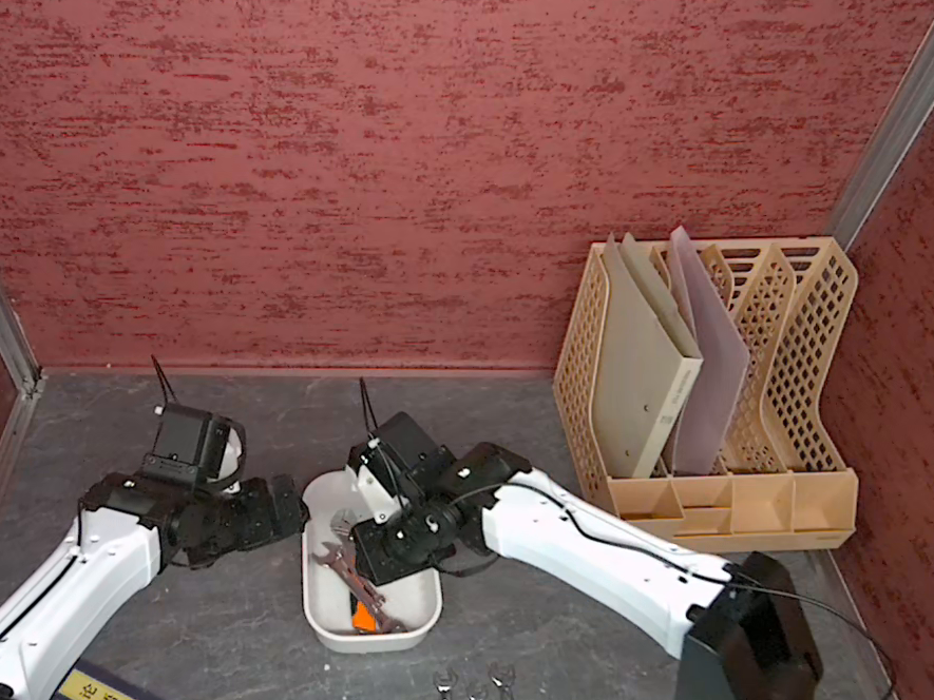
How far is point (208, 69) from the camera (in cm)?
88.7
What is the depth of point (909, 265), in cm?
93.6
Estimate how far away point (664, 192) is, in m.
1.021
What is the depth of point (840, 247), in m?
1.021
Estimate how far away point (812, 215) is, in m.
1.045
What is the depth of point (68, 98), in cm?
92.0
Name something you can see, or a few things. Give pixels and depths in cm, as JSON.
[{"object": "beige file folder", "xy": [648, 376], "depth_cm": 86.5}, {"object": "purple file folder", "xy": [702, 433], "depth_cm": 100.8}, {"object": "beige plastic file organizer", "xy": [780, 478], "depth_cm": 99.5}]
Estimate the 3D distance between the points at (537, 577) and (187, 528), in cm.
53.6
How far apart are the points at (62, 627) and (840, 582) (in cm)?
102.9
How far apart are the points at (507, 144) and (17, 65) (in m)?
0.592
